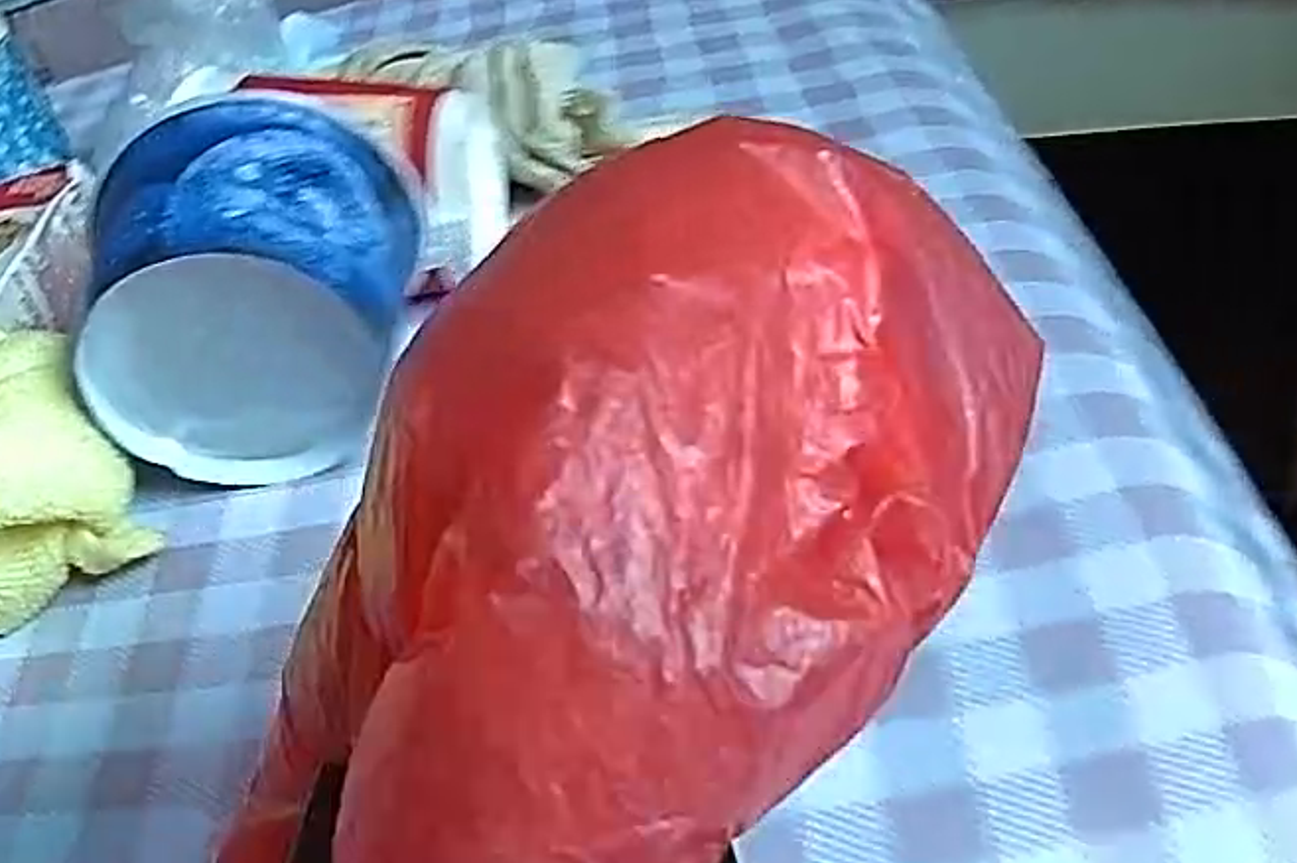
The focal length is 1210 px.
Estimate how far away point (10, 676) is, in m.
0.248
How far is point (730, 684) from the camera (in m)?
0.087
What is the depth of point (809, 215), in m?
0.097
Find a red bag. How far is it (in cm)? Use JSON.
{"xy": [688, 467], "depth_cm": 8.9}
